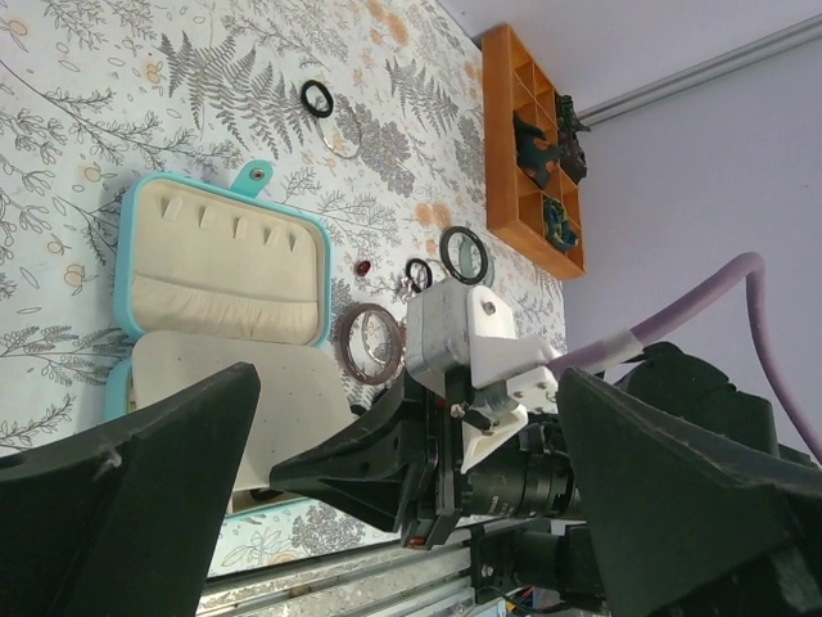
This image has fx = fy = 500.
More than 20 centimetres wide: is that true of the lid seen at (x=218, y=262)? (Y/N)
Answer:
N
